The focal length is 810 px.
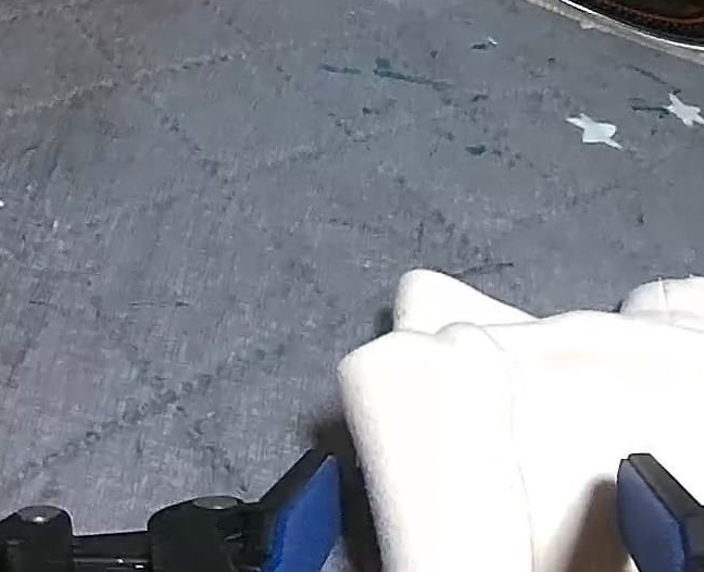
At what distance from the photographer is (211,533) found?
9.7 cm

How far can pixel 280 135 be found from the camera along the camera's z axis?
0.833 feet

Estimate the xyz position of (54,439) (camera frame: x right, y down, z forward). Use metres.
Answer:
(-0.066, 0.033, 0.167)

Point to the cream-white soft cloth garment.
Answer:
[651,434]

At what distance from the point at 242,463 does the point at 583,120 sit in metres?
0.209

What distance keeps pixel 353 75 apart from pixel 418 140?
4.0 centimetres

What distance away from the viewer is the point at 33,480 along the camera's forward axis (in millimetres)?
159

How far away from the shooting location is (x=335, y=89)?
27.9 cm

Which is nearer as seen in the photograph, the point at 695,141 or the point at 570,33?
the point at 695,141

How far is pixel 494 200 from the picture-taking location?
0.850 feet

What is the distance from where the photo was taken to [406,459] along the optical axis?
0.150 meters

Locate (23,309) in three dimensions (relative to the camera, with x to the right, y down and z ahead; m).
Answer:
(-0.081, 0.006, 0.186)

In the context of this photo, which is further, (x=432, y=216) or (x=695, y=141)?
(x=695, y=141)

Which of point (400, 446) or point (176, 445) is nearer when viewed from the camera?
point (400, 446)

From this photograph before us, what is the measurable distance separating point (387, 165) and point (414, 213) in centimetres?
2.2

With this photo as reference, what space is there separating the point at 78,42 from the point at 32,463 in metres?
0.159

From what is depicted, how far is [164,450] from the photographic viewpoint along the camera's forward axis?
17.2 cm

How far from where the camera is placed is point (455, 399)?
0.161 meters
